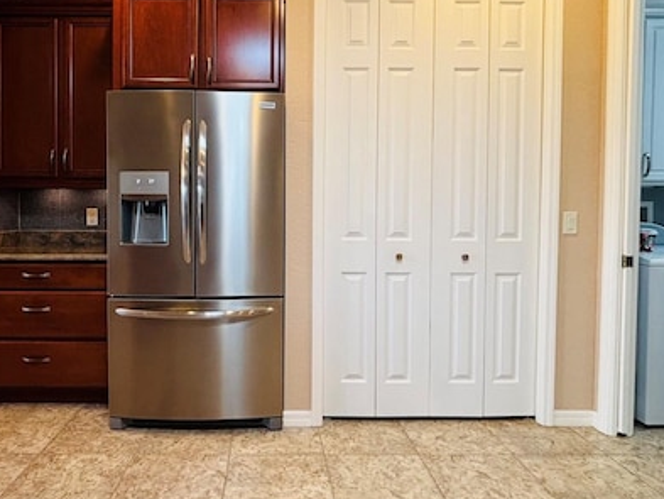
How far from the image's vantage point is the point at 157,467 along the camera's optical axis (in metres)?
2.32

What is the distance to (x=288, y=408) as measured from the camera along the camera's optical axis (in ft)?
9.18

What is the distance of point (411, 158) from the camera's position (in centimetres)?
277

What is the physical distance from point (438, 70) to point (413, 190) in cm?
66

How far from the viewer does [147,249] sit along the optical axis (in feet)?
8.41

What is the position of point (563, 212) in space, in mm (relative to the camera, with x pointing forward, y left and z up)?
(2886, -1226, 212)

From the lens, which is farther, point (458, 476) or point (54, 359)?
point (54, 359)

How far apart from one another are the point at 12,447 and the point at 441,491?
6.73ft

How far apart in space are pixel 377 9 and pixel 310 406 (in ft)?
7.16

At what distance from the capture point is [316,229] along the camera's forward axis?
8.92 feet

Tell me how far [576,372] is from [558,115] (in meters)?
1.40

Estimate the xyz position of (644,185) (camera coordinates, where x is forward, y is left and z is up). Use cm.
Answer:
(348, -197, 43)

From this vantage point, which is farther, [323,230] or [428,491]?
[323,230]

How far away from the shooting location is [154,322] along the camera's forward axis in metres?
2.60

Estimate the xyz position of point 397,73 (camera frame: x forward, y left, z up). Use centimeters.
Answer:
(272, -34, 95)

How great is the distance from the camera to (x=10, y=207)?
10.9ft

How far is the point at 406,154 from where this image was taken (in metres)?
2.77

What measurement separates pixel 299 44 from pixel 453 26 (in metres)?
0.83

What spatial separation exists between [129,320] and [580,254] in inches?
96.9

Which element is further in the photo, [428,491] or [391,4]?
[391,4]

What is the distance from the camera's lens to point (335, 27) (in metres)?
2.66
